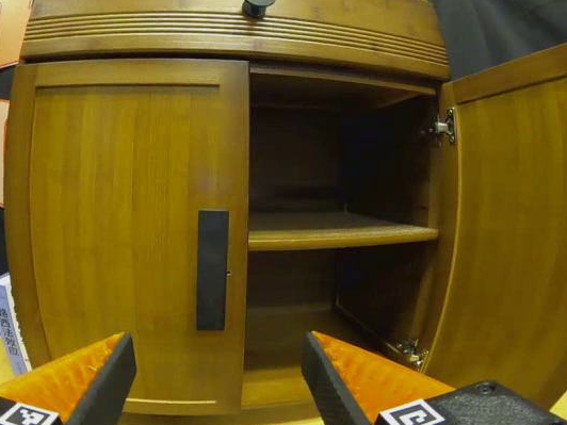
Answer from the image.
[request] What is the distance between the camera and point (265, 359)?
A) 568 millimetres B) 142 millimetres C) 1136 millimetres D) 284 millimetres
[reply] A
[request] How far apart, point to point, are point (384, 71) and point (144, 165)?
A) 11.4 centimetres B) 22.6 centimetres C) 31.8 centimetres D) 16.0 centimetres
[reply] C
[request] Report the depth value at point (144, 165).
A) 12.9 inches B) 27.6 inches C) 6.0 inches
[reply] A
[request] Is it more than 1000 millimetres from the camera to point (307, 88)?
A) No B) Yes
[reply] A
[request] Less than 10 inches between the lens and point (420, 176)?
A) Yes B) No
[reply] B
